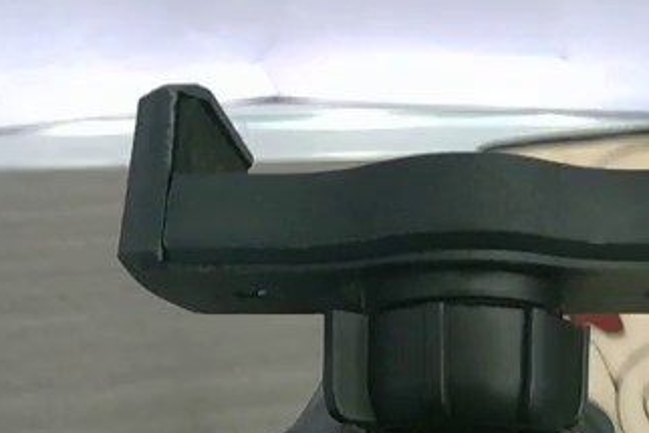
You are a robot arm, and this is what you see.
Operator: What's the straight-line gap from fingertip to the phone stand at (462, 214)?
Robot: 7.3 cm
